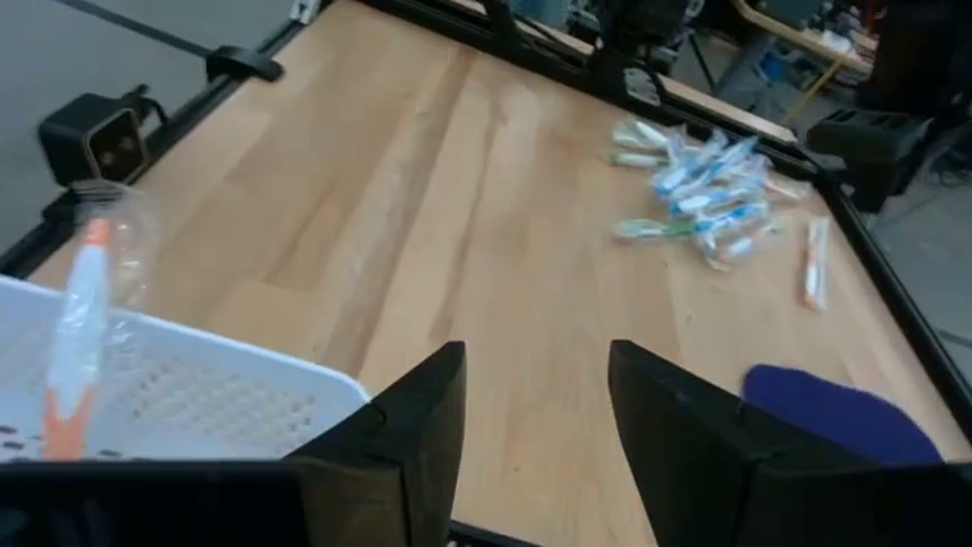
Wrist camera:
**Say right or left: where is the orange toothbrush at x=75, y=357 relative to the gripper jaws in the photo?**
left

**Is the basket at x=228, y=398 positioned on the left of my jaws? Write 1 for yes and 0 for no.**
1

